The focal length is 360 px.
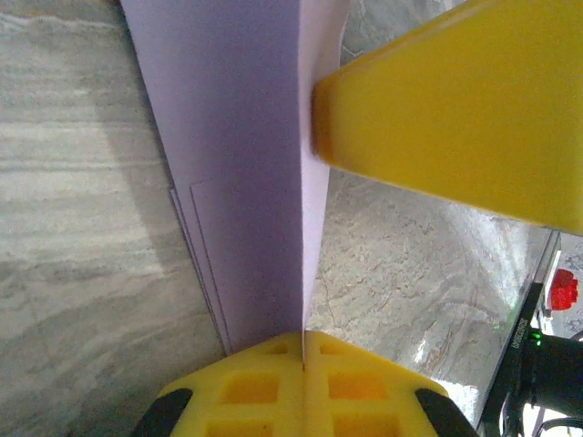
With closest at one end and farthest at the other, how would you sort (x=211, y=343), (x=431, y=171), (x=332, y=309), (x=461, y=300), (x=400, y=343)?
(x=431, y=171) < (x=211, y=343) < (x=332, y=309) < (x=400, y=343) < (x=461, y=300)

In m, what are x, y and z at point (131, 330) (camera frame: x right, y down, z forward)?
(-0.031, 0.021, 0.067)

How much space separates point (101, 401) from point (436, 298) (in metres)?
0.157

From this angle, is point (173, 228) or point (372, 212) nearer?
point (173, 228)

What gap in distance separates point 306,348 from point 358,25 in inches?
4.16

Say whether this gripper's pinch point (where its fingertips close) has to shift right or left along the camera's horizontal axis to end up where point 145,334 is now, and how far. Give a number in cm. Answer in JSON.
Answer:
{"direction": "left", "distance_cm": 3.1}

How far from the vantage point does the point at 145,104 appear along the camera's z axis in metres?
0.068

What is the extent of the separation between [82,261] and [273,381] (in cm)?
4.2

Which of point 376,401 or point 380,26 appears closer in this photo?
point 376,401

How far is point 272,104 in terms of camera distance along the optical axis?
7.0cm

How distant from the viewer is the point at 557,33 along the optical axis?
42mm

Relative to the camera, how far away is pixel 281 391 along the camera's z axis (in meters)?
0.064

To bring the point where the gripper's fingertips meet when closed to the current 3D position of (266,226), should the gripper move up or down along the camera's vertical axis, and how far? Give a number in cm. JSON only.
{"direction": "up", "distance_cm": 3.3}

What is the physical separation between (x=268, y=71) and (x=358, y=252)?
74 mm

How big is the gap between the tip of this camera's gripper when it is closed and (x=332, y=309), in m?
0.025

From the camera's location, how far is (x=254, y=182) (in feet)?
0.254

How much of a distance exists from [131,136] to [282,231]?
38 mm

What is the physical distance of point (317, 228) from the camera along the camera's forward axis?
0.102 m

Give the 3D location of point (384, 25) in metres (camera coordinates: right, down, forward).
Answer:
(0.034, -0.073, 0.135)

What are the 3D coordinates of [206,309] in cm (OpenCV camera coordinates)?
(-2.0, 2.0, 7.9)

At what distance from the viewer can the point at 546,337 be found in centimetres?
30.9

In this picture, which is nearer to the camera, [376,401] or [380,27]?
[376,401]

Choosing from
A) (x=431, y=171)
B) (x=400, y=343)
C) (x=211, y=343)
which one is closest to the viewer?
(x=431, y=171)

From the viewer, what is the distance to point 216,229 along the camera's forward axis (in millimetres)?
77

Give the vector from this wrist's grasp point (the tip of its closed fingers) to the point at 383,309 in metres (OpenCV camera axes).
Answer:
(0.032, 0.000, 0.045)

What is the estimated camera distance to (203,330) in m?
0.079

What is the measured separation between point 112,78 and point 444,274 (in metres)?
0.175
